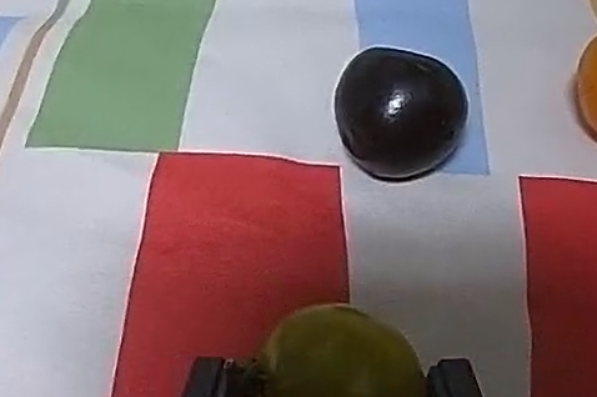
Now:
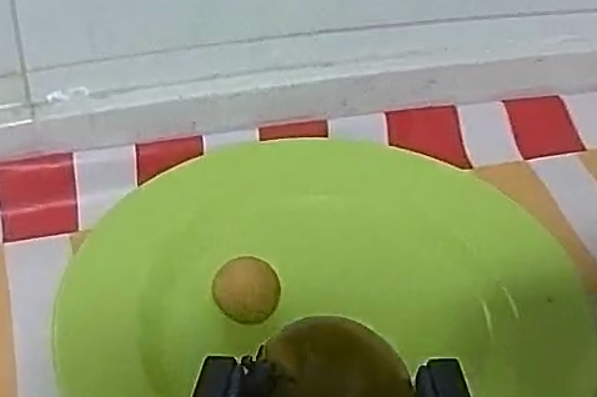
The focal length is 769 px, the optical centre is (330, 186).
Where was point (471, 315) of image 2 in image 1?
out of view
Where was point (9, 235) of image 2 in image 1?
out of view
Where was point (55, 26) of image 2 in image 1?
out of view
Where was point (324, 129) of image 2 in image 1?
out of view
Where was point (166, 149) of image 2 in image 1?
out of view
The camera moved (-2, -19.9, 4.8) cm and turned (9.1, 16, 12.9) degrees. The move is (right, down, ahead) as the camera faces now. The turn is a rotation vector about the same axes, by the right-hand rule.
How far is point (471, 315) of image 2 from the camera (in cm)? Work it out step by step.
In image 1: out of view, so can't triangulate
Depth ~ 31.9 cm
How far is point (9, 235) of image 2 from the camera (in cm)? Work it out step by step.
In image 1: out of view, so can't triangulate
Depth ~ 34.7 cm
